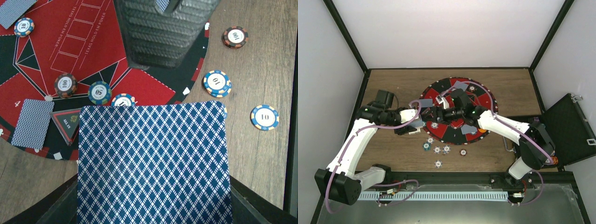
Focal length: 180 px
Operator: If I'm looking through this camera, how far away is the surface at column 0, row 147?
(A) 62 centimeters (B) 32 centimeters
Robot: B
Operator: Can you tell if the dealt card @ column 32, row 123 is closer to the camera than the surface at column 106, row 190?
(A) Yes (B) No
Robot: B
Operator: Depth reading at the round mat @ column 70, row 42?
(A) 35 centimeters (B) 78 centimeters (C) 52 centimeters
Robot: A
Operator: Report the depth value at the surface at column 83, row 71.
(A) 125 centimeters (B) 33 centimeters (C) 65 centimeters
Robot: B
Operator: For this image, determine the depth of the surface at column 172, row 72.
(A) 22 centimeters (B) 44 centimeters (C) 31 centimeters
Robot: C
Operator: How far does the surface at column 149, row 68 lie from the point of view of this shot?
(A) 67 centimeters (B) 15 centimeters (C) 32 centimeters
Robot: C
